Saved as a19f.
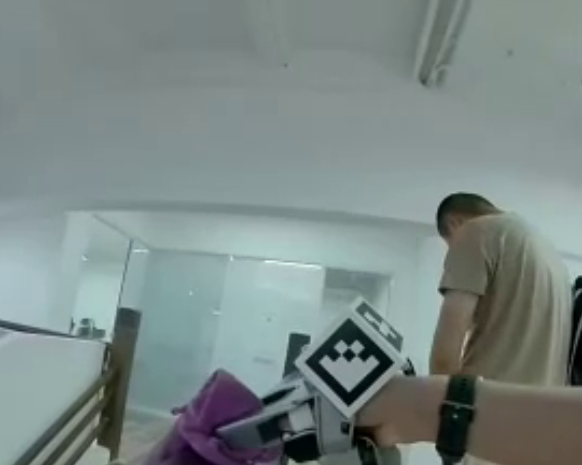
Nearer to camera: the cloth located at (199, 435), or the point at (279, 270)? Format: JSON {"answer": "cloth located at (199, 435)"}
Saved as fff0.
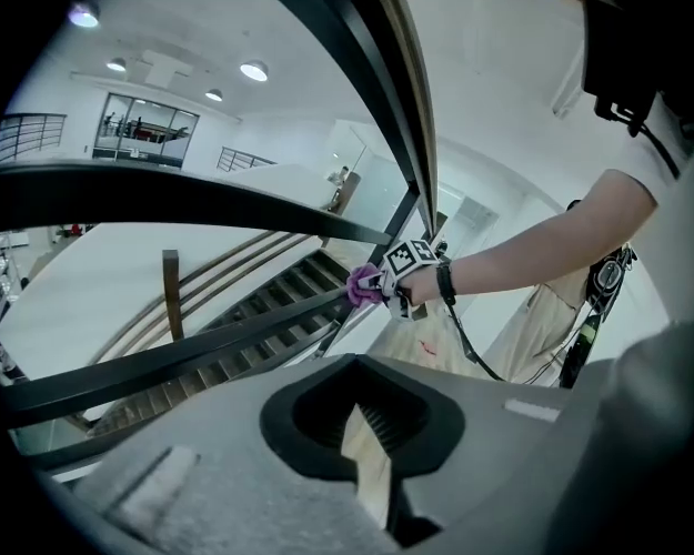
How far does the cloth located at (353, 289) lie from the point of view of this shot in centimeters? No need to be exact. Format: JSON {"answer_cm": 43}
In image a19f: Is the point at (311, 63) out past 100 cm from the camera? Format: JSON {"answer": true}
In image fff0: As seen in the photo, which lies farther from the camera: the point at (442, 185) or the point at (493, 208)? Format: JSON {"answer": "point at (442, 185)"}
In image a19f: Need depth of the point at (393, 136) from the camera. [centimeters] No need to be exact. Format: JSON {"answer_cm": 243}
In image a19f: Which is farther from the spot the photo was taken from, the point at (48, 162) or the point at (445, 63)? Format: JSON {"answer": "point at (48, 162)"}
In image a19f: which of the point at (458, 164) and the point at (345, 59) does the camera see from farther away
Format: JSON {"answer": "point at (345, 59)"}
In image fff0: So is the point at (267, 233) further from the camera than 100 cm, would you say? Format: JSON {"answer": true}
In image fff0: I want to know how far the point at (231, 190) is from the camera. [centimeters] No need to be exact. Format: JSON {"answer_cm": 11}
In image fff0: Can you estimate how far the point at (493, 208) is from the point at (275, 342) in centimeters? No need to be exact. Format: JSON {"answer_cm": 426}
